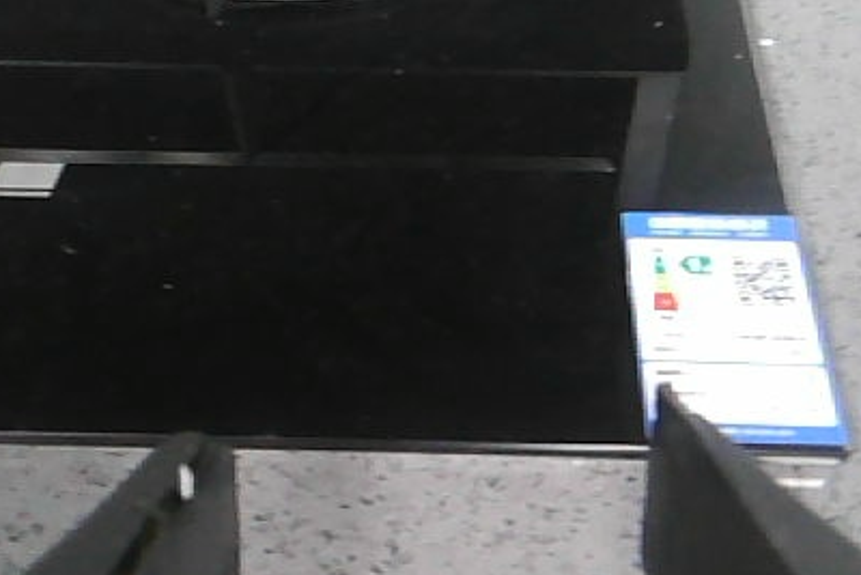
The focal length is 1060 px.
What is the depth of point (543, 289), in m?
0.27
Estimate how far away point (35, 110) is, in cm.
31.3
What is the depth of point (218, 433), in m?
0.25
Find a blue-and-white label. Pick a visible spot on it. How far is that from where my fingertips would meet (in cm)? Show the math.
Where the fingertips would meet: pixel (442, 502), depth ≈ 11.7 cm
Blue-and-white label: pixel (726, 321), depth ≈ 26.6 cm
Forward = object depth - fingertip depth = 26.6 - 11.7 = 14.9 cm
Right of the fingertips ≈ 7.5 cm
Down from the fingertips ≈ -0.4 cm
Straight-line distance = sqrt(forward^2 + right^2 + down^2) = sqrt(14.9^2 + 7.5^2 + (-0.4)^2) = 16.7 cm
